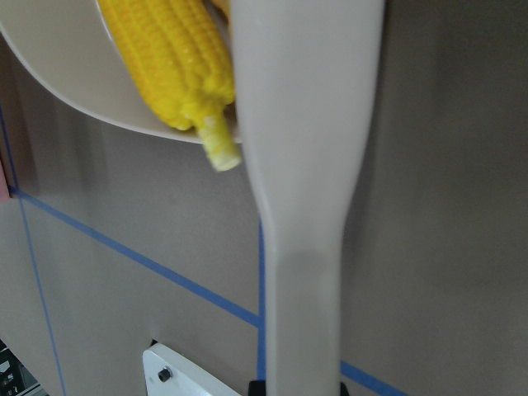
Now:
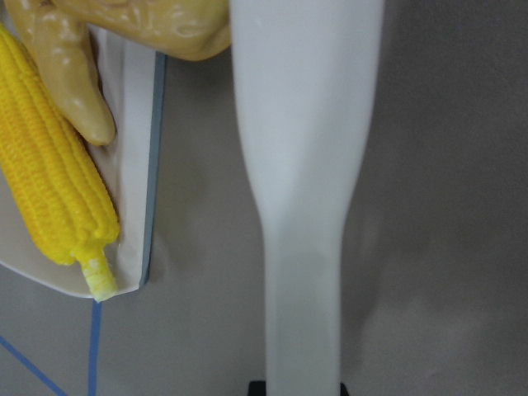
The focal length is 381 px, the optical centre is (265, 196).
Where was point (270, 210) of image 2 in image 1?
moved
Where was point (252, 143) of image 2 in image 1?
moved
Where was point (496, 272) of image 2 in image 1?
out of view
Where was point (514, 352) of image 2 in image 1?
out of view
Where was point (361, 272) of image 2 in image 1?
out of view
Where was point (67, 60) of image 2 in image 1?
out of view
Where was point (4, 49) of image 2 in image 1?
out of view
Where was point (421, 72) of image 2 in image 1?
out of view
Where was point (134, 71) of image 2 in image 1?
out of view
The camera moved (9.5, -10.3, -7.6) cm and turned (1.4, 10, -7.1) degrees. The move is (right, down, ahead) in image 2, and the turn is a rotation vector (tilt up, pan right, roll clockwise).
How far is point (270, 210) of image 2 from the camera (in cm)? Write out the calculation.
In image 1: it moved, so can't triangulate
Estimated depth ≈ 11.1 cm
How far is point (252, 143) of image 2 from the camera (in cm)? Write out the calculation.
In image 1: it moved, so can't triangulate
Estimated depth ≈ 11.2 cm
